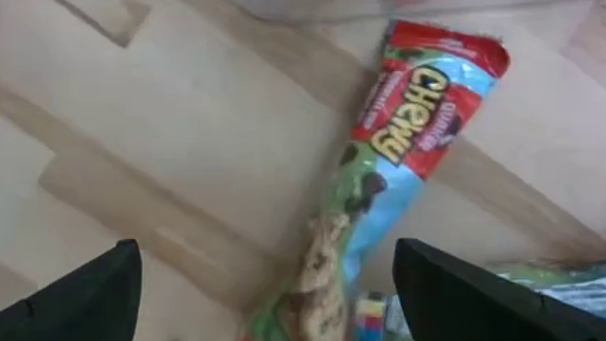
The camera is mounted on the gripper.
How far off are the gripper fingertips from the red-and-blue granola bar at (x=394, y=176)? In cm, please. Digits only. 5
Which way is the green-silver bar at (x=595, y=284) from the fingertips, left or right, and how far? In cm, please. right: 10
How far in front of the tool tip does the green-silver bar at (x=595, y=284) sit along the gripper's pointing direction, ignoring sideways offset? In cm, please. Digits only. 3
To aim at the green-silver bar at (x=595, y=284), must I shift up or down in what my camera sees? down
